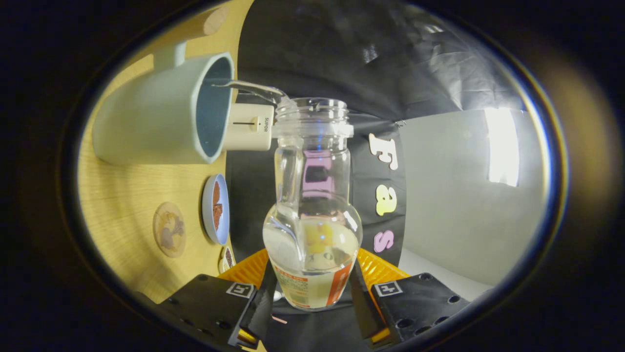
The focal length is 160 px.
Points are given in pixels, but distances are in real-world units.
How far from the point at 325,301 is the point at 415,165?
1962 mm

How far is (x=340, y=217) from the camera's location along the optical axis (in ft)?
0.277

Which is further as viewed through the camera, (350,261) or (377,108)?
(377,108)

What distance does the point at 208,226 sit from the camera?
0.883 feet

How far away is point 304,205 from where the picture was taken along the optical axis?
82 millimetres

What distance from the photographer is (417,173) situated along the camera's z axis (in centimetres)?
162.0

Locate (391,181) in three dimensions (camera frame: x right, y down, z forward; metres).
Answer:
(0.640, -0.010, 1.248)

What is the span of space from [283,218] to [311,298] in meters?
0.080

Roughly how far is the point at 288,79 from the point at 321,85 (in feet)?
0.646

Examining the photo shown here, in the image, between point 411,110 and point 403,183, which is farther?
point 403,183

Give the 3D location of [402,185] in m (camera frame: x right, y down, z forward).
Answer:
(0.803, 0.035, 1.327)

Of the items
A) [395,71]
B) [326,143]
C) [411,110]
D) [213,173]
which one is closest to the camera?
[326,143]

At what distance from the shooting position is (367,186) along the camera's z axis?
3.623 ft

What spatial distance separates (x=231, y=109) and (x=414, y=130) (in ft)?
6.278

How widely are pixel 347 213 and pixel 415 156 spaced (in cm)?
195.2

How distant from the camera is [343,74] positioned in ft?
2.132

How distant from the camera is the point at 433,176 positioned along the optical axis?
144.6 cm

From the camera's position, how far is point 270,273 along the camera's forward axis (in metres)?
0.092

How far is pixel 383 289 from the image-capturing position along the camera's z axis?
0.063m

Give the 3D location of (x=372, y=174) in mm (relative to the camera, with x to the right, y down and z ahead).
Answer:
(424, -68, 1146)

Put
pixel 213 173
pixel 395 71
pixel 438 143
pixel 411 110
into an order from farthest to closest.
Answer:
1. pixel 438 143
2. pixel 411 110
3. pixel 395 71
4. pixel 213 173

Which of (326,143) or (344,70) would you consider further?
(344,70)

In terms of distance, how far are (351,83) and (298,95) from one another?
0.339 metres
